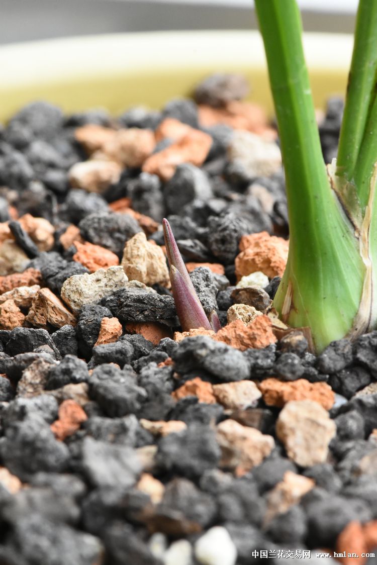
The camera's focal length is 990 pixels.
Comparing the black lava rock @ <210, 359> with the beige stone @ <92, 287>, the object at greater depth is the beige stone.
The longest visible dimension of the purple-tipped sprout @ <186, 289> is 2cm.
